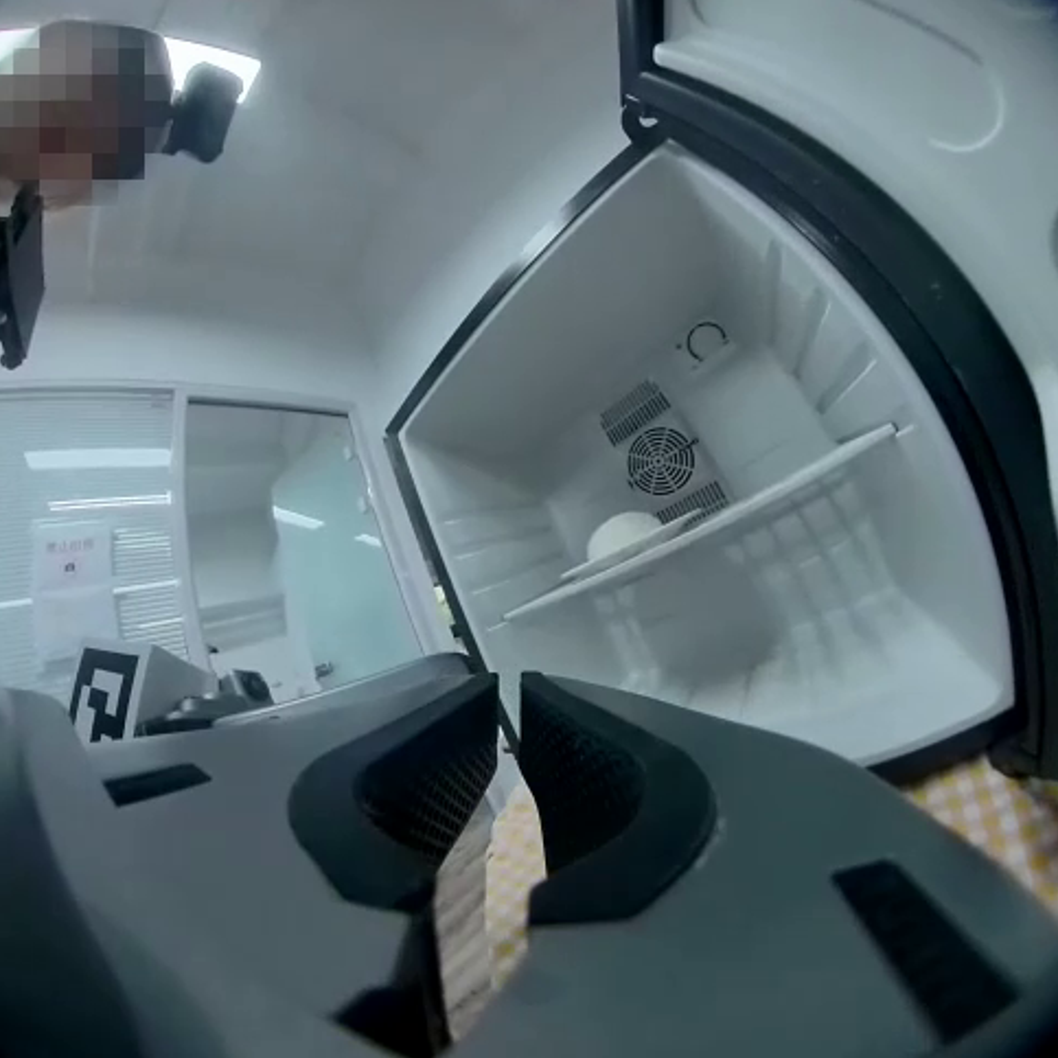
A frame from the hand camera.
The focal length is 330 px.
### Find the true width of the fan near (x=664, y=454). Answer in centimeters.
8.0 centimeters

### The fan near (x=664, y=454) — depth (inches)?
14.2 inches

